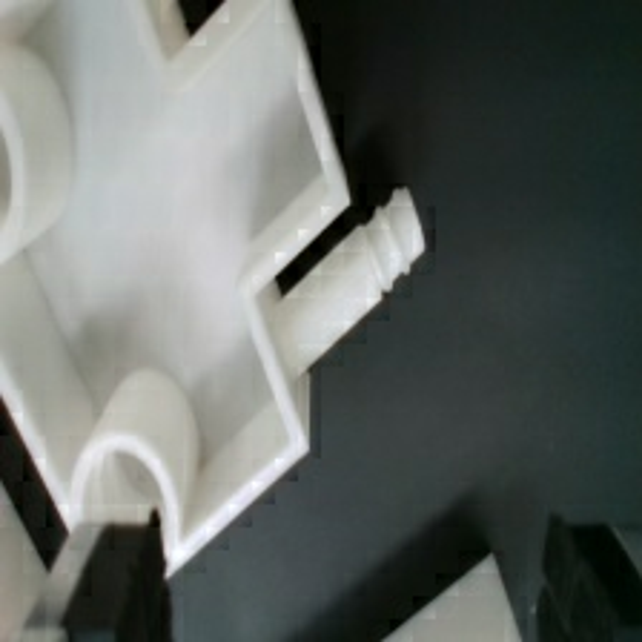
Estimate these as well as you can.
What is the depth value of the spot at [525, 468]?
I'd estimate 6.8 inches.
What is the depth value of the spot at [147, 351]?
I'd estimate 6.3 inches.
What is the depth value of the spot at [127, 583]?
I'd estimate 2.8 inches.
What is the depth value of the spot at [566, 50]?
I'd estimate 5.7 inches.
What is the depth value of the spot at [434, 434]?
I'd estimate 6.6 inches.
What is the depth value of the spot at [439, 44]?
I'd estimate 5.6 inches.
